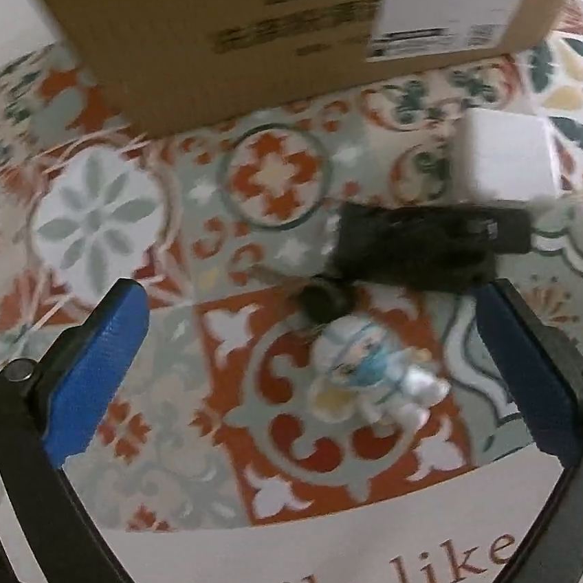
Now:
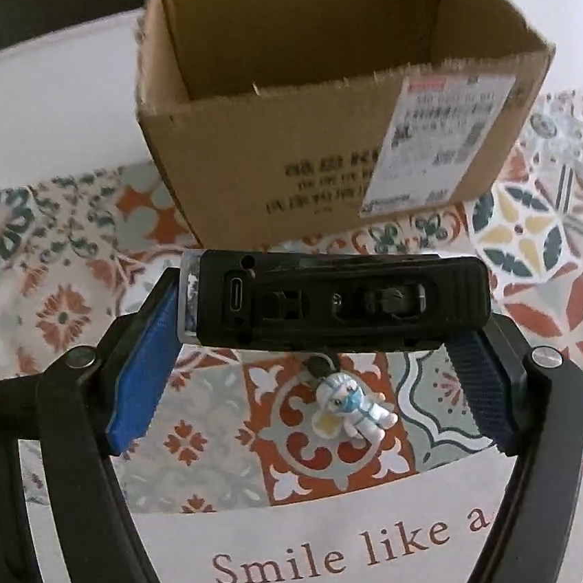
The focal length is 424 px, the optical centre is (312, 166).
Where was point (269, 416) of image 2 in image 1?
[241, 388]
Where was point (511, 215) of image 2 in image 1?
[578, 74]
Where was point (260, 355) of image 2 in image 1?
[225, 290]
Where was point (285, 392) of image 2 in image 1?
[265, 348]
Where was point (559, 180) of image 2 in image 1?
out of view
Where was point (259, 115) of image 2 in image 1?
out of view
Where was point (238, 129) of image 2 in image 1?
out of view
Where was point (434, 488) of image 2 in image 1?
[500, 487]
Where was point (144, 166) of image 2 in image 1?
hidden
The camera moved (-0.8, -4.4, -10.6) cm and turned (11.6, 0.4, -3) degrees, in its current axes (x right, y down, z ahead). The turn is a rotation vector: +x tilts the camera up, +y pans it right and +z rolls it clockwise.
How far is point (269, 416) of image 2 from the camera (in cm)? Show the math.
In image 1: (241, 388)
Lens distortion: too large to triangulate
Estimated depth ~ 23.8 cm
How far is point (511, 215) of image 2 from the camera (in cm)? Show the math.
In image 1: (578, 74)
Lens distortion: too large to triangulate
Estimated depth ~ 32.7 cm
